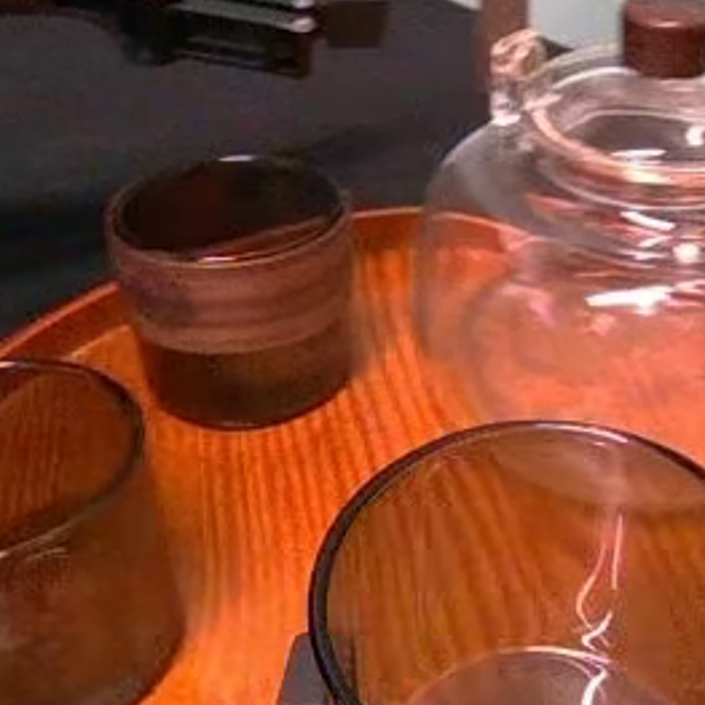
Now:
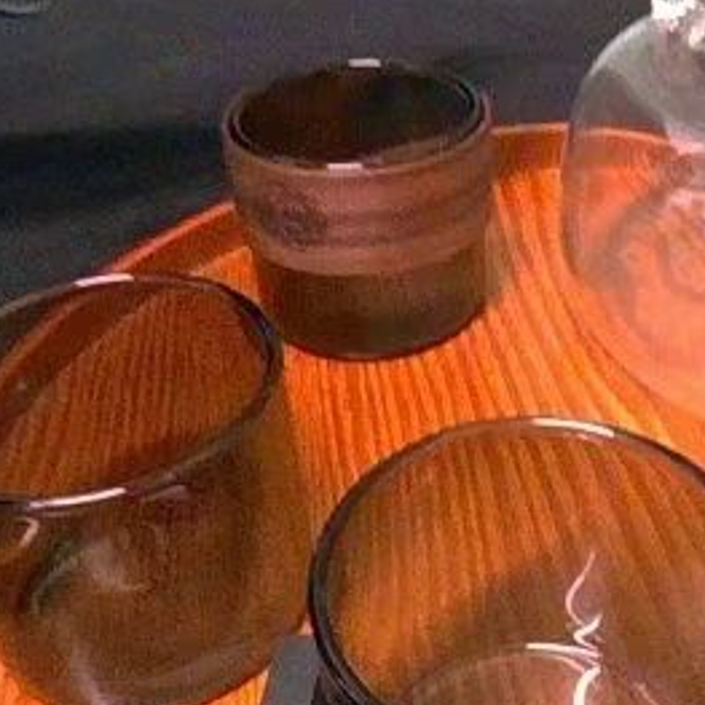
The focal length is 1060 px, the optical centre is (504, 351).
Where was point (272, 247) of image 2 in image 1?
[149, 329]
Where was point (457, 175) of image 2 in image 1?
[321, 262]
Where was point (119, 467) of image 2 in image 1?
[2, 534]
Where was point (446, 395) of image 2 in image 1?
[310, 458]
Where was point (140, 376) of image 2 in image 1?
[25, 449]
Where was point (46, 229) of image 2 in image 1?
out of view
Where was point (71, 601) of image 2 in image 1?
out of view
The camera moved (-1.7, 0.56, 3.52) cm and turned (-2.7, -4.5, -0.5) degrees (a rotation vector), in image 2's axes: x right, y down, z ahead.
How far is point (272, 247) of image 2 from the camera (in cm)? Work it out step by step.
In image 1: (149, 329)
Lens distortion: small
With the camera's turn undone = (149, 329) rotated by (2.7, 4.5, 0.5) degrees = (239, 277)
Shift in x = 239 - 272 = -33 px
Pixels from centre = 239 - 504 = -265 px
Depth = (focal length * move right - pixels from centre * move ahead) / shift = (1060 * (-1.7) - (-265) * 3.52) / (-33) = (-1802 - (-932.8)) / (-33) = -869.2 / (-33) = 26.3 cm
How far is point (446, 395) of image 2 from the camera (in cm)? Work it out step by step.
In image 1: (310, 458)
Lens distortion: small
With the camera's turn undone = (310, 458) rotated by (2.7, 4.5, 0.5) degrees = (395, 405)
Shift in x = 395 - 446 = -51 px
Pixels from centre = 395 - 504 = -109 px
Depth = (focal length * move right - pixels from centre * move ahead) / shift = (1060 * (-1.7) - (-109) * 3.52) / (-51) = (-1802 - (-383.68)) / (-51) = -1418.32 / (-51) = 27.8 cm
